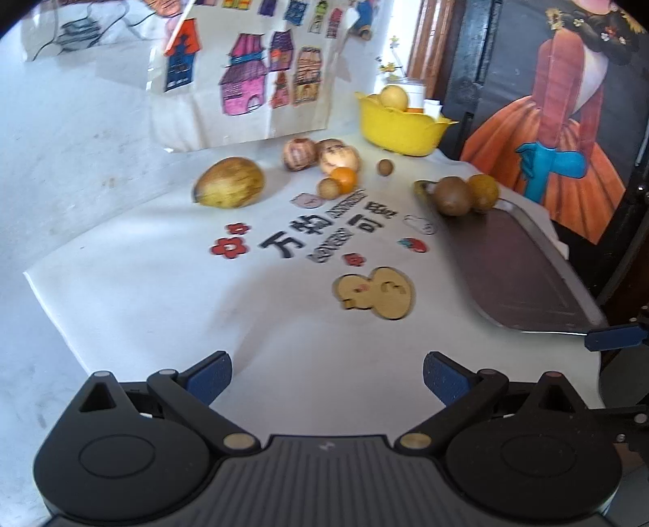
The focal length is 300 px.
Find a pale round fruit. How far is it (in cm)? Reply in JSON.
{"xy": [298, 154], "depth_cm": 37.3}
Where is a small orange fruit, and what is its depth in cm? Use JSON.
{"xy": [345, 176], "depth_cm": 34.3}
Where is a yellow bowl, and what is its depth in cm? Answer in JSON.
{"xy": [395, 130], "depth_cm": 50.4}
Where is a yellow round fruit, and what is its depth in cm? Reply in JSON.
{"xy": [233, 183], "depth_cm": 25.7}
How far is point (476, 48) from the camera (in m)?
0.595
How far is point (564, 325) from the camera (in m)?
0.225
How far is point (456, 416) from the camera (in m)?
0.066
